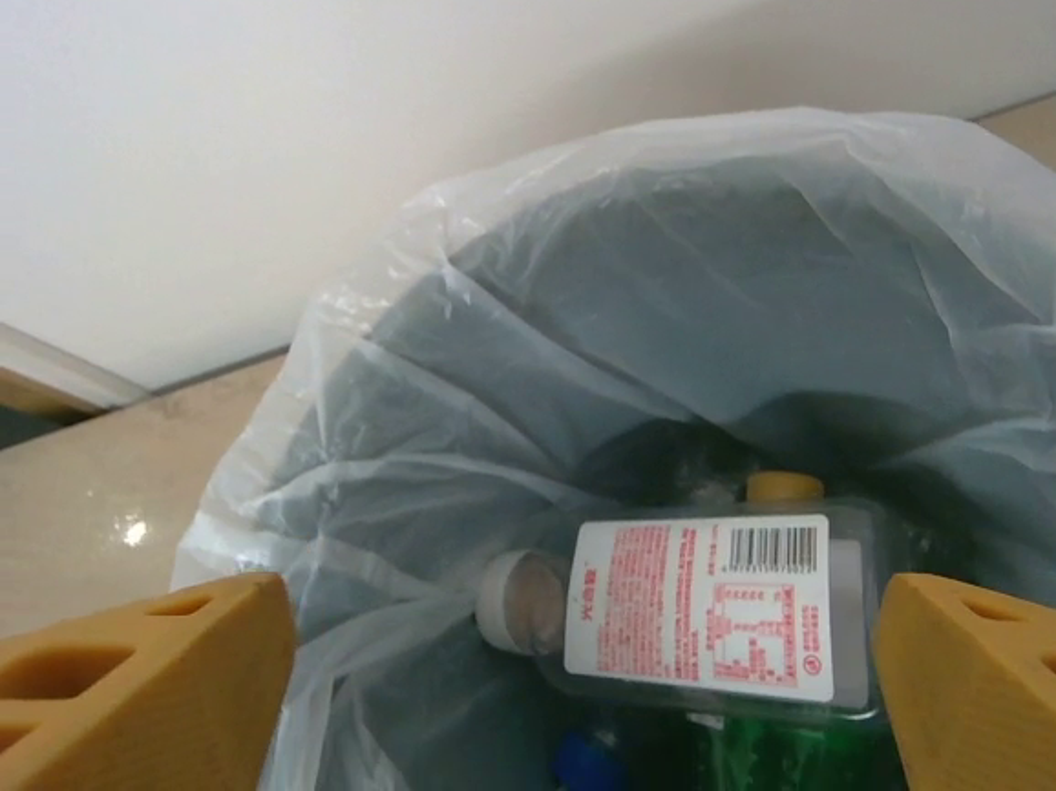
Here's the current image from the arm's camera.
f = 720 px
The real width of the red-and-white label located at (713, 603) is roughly 5 cm.
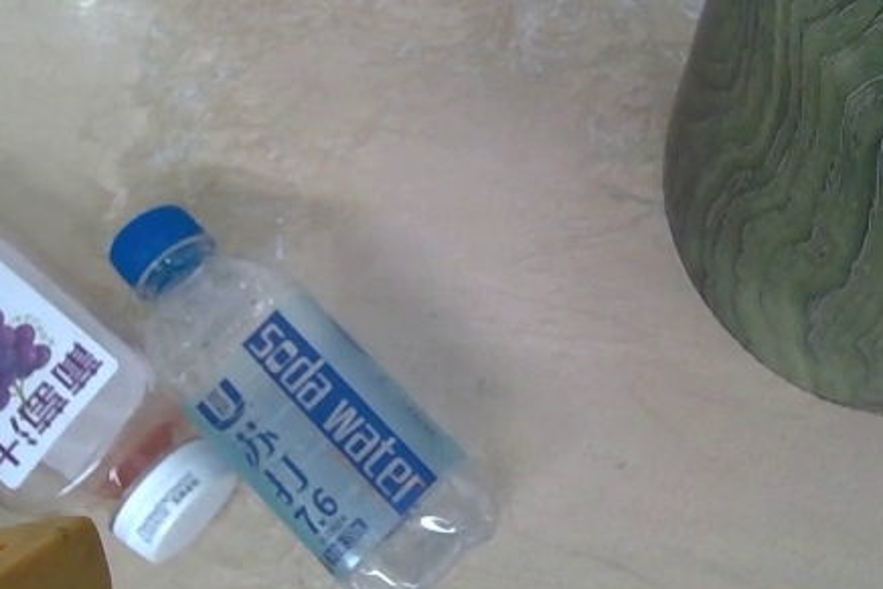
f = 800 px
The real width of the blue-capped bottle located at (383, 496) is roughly 5 cm.
